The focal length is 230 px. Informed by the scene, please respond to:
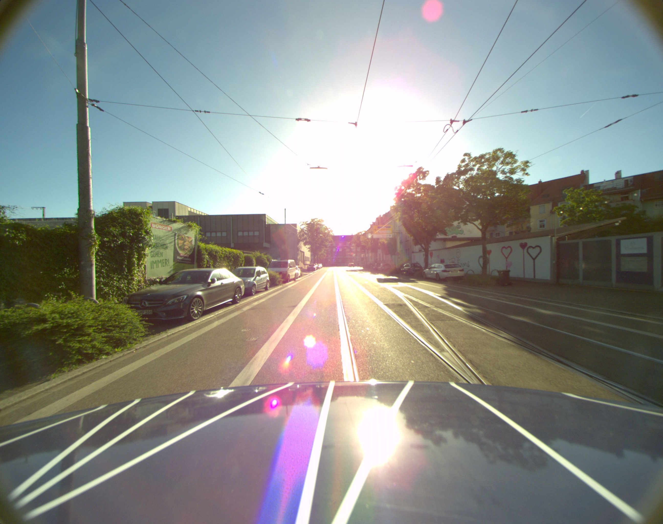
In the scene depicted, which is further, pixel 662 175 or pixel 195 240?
pixel 662 175

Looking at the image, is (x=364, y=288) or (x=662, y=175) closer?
(x=364, y=288)

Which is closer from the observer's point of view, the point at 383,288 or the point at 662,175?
the point at 383,288

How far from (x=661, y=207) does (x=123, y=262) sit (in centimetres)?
7341

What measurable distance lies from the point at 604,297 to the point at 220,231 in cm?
6061

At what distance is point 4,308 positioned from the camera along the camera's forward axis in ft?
17.8

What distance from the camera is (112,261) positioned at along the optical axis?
26.2 ft

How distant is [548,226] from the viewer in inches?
2045

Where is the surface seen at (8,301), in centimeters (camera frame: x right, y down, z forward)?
(-764, 86, 549)

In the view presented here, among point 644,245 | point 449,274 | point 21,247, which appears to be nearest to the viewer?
point 21,247

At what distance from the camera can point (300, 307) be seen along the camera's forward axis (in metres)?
8.88

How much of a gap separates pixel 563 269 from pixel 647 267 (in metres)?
3.41

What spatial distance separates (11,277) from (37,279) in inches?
20.6

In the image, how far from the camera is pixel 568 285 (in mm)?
12447

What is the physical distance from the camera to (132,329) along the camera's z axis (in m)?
4.89

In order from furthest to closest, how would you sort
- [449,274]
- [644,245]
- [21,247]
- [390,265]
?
[390,265], [449,274], [644,245], [21,247]

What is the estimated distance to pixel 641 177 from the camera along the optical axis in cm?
4286

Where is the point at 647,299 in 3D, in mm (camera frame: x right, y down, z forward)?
(11889, 1305, 8792)

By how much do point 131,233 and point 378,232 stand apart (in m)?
31.1

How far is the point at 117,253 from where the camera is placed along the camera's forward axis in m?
8.19

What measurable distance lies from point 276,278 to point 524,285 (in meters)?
15.9

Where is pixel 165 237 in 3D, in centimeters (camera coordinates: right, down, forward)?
(-769, -125, 1072)

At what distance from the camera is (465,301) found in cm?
944
